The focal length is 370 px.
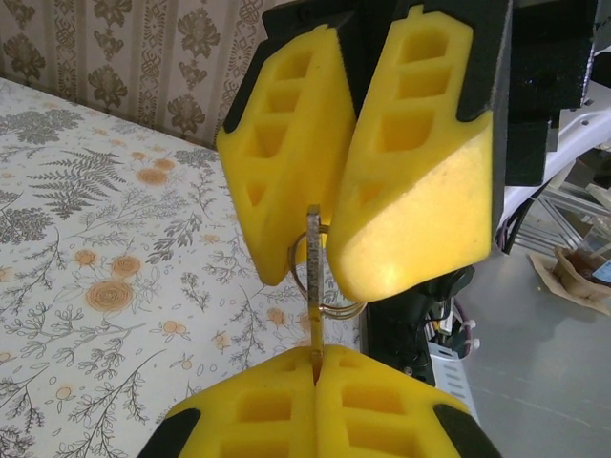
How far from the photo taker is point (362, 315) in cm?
43.9

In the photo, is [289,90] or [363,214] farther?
[289,90]

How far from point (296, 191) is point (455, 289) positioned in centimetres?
33.0

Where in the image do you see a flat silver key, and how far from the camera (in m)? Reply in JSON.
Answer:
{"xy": [313, 250], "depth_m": 0.076}

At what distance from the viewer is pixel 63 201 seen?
1.389 feet

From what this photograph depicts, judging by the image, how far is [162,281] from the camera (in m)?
0.38

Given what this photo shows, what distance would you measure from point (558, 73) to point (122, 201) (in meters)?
0.46

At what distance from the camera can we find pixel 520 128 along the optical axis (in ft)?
0.37

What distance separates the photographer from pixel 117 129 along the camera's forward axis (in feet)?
1.92

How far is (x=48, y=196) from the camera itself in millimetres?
422

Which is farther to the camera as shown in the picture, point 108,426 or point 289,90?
point 108,426

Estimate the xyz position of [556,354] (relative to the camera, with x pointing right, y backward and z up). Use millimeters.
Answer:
(335, -498, -169)

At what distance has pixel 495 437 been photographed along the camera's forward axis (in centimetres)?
36.6

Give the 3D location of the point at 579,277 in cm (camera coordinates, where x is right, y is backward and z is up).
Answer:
(45.1, -61.1, -7.9)

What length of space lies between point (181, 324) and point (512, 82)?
32.9 centimetres

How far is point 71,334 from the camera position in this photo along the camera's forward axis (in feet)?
1.01

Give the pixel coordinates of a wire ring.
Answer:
(335, 310)

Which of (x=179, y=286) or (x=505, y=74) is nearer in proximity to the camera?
(x=505, y=74)

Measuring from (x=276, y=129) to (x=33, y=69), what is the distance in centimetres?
76.6
